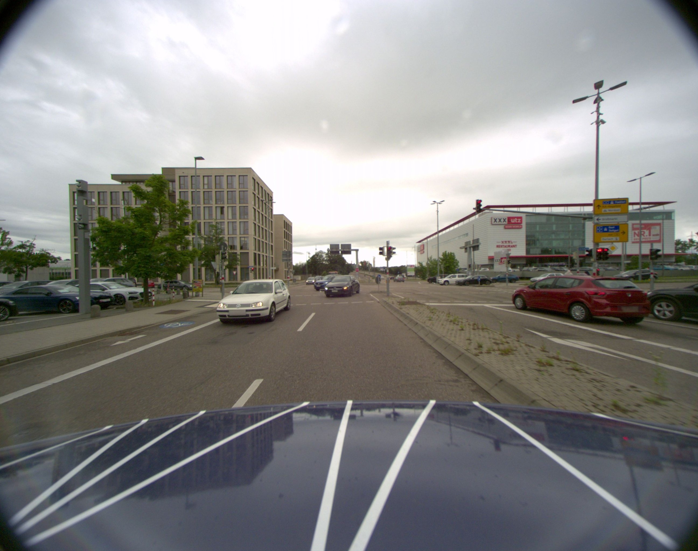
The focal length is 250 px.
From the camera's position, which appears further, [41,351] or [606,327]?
[606,327]

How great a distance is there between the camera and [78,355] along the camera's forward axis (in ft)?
18.7

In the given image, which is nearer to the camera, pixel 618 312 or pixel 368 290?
pixel 618 312

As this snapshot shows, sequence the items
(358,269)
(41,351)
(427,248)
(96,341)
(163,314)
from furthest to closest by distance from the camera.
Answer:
(427,248)
(358,269)
(163,314)
(96,341)
(41,351)

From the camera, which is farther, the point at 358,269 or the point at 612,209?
the point at 358,269

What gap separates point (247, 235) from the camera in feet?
184

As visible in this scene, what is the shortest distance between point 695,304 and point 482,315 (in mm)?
5810

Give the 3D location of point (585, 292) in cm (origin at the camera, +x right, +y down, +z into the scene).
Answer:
(720, 44, 751)

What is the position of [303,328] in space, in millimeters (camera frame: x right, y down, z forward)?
(-1465, 1568, 7641)

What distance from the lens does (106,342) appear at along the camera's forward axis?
6.76m

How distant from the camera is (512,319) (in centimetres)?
857

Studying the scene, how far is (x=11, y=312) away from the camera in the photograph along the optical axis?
1004 cm

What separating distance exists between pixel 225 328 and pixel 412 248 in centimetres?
7624

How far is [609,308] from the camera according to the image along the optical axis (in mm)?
6998

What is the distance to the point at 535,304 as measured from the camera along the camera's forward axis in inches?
368

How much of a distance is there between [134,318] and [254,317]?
6164mm

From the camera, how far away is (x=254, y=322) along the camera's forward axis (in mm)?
7646

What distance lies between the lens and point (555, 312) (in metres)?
8.45

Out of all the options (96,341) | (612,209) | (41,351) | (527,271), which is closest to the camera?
(41,351)

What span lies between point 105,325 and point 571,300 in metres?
15.6

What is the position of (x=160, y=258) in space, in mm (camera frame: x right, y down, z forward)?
(-11538, -1216, 14890)

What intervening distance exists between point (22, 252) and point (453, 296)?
47.1 metres

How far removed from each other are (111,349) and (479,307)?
13258 mm
